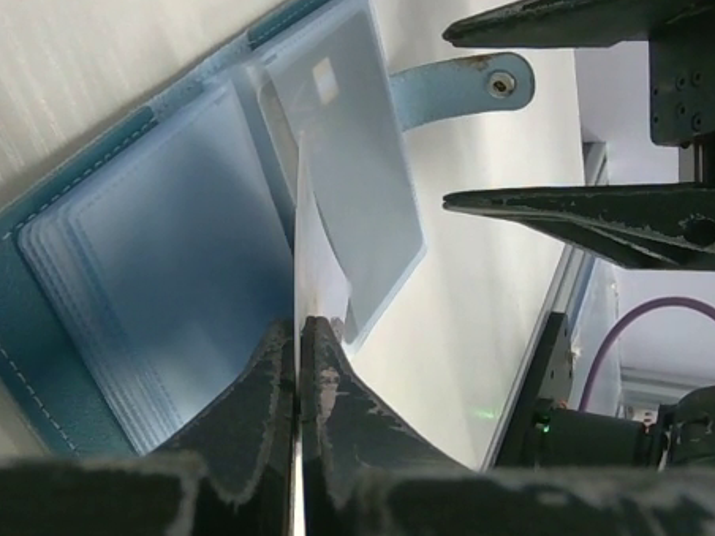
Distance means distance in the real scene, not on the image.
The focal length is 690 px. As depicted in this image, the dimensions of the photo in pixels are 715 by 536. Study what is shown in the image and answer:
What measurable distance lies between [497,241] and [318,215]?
204 mm

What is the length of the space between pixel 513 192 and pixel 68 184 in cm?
14.4

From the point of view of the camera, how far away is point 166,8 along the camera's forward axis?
14.7 cm

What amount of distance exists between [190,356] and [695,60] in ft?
0.622

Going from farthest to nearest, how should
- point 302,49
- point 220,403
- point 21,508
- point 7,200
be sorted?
1. point 302,49
2. point 7,200
3. point 220,403
4. point 21,508

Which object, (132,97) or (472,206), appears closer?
(132,97)

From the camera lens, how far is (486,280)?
0.354 metres

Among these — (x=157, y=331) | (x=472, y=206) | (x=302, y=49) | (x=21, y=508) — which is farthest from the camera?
(x=472, y=206)

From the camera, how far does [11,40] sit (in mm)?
115

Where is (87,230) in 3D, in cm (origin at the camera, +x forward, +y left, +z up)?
(12.1, 4.9, 0.7)

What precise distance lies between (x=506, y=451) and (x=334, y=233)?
0.802ft

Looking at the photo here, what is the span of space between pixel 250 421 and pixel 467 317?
0.252 meters

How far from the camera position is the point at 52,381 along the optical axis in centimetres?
12.1

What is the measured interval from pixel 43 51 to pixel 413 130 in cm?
16.3

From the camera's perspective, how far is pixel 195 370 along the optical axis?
0.482ft

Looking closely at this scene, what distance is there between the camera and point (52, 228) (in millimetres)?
116

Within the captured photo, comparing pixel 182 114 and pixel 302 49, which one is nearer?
pixel 182 114

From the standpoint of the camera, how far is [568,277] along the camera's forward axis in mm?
515

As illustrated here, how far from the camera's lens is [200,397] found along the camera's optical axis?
14.9 cm

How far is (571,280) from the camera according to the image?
521 millimetres

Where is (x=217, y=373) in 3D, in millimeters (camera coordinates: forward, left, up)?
(154, 32, -24)

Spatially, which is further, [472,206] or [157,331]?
[472,206]

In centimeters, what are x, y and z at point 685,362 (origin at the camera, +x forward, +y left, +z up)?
(70.0, -32.2, -9.3)
